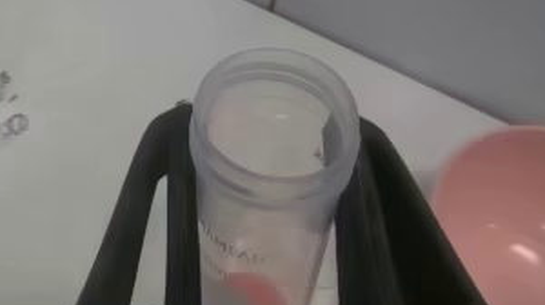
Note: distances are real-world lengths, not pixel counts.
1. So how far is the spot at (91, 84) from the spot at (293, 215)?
30.2 cm or so.
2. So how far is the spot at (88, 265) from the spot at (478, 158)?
21.4 cm or so.
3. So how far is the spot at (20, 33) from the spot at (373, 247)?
37.0 cm or so.
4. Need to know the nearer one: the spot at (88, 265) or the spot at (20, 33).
The spot at (88, 265) is the nearer one.
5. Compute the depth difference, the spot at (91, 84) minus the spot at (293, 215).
Around 27.0 cm, I think.
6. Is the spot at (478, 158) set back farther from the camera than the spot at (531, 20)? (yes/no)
no
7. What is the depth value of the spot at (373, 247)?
Depth: 9.2 cm.
